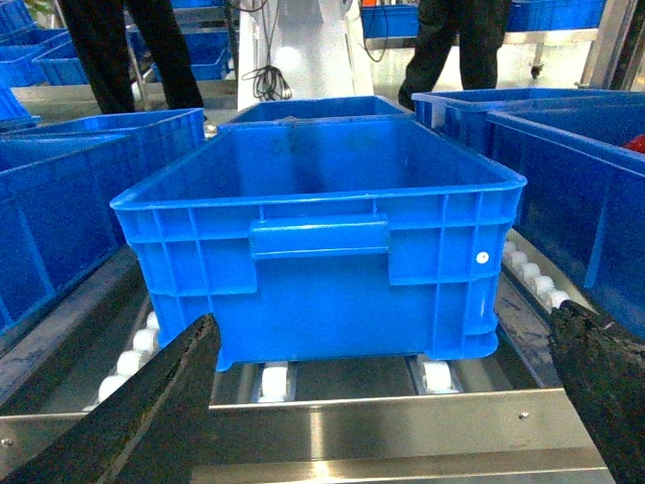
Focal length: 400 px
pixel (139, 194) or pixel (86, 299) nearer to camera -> pixel (139, 194)
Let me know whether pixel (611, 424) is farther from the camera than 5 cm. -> yes
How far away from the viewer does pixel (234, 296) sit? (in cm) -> ~32.7 cm
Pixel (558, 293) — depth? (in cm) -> ~46.1 cm
